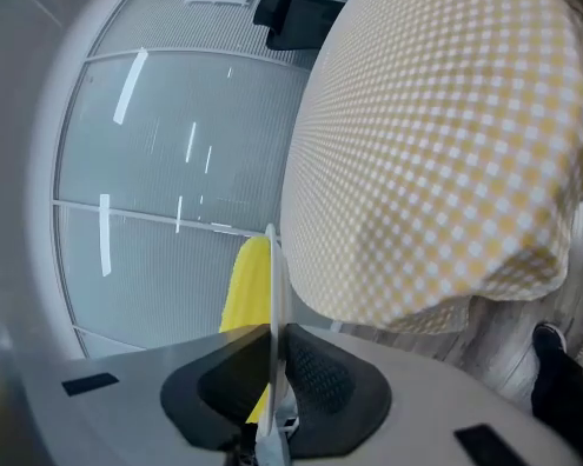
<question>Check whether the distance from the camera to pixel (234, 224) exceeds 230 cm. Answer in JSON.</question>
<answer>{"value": false}</answer>
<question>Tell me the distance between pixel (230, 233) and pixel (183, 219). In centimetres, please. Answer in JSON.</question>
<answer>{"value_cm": 28.1}</answer>
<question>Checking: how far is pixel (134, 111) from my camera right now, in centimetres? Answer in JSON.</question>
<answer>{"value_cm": 68.6}</answer>
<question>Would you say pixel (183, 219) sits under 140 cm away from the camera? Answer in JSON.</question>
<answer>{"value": true}</answer>
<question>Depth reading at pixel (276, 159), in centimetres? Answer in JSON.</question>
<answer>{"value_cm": 94.9}</answer>
